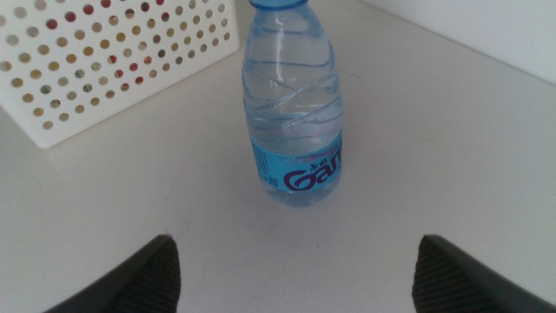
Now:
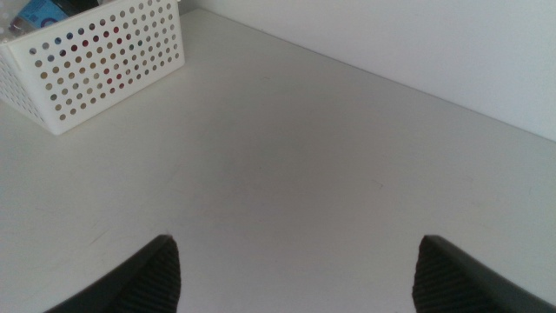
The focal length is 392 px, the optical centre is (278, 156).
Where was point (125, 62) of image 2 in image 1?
[142, 45]
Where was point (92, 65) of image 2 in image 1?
[87, 51]
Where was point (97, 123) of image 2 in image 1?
[100, 134]
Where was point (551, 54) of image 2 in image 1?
out of view
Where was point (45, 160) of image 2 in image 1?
[17, 187]
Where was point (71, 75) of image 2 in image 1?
[54, 65]
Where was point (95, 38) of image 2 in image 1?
[88, 9]
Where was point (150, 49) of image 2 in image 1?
[183, 26]
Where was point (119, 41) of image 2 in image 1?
[129, 13]
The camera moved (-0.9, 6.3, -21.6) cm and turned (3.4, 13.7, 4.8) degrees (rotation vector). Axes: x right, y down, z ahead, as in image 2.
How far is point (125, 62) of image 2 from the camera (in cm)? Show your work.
Match in image 1: (142, 45)
Lens distortion: small
Without the rotation = (142, 45) rotated by (-3.4, -13.7, -4.8) degrees = (19, 75)
Parallax in x = 19 − 125 = -106 px
Pixels from centre = 19 − 278 = -259 px
Depth = (focal length × move right − pixels from centre × move ahead) / parallax = (392 × (-0.9) − (-259) × (-21.6)) / (-106) = (-352.8 − 5594.4) / (-106) = -5947.2 / (-106) = 56.1 cm
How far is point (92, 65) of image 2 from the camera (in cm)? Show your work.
Match in image 1: (87, 51)
Lens distortion: small
Without the rotation = (87, 51) rotated by (-3.4, -13.7, -4.8) degrees = (-52, 83)
Parallax in x = -52 − 92 = -144 px
Pixels from centre = -52 − 278 = -330 px
Depth = (focal length × move right − pixels from centre × move ahead) / parallax = (392 × (-0.9) − (-330) × (-21.6)) / (-144) = (-352.8 − 7128) / (-144) = -7480.8 / (-144) = 52.0 cm
